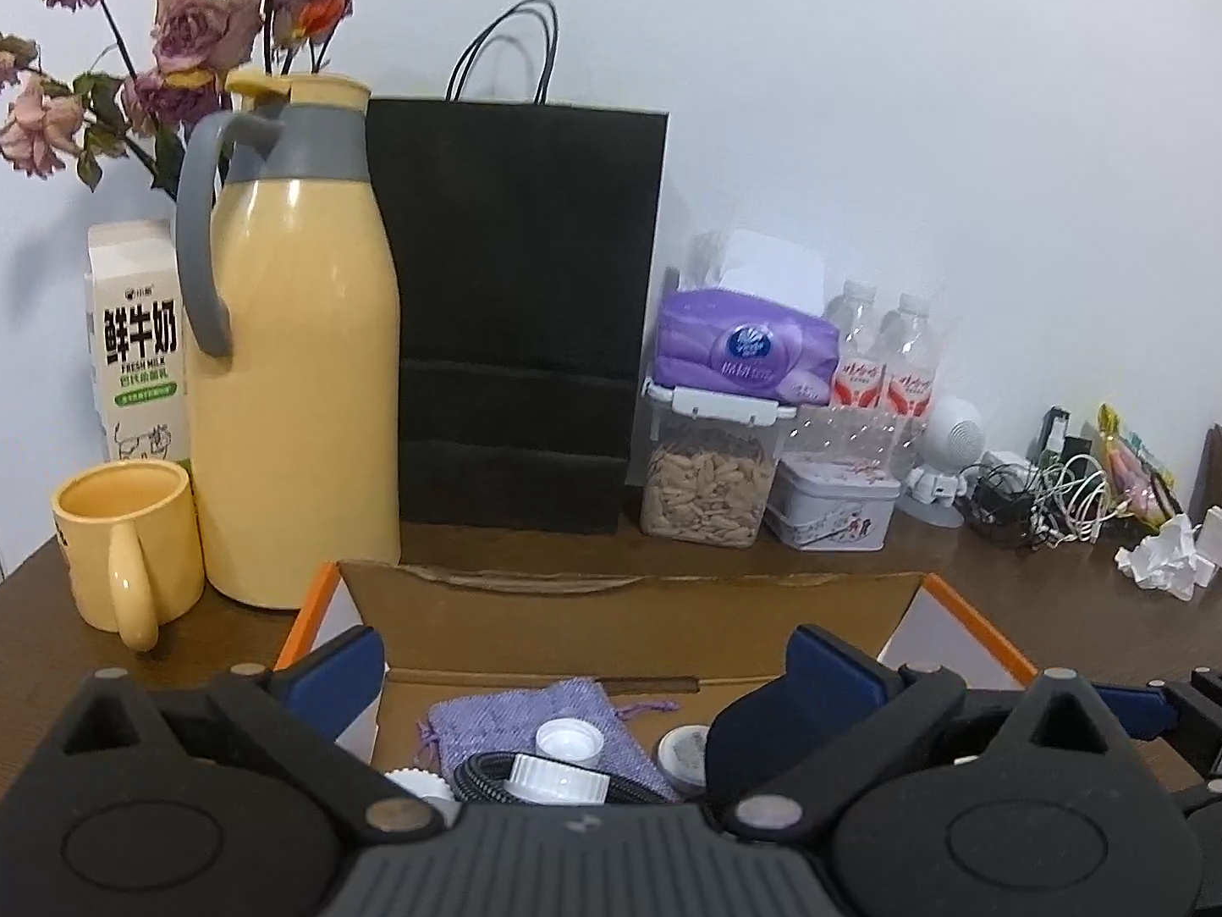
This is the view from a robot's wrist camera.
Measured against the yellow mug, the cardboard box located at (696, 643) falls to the right in the image.
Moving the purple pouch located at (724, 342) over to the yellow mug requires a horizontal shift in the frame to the left.
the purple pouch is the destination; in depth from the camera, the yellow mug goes farther
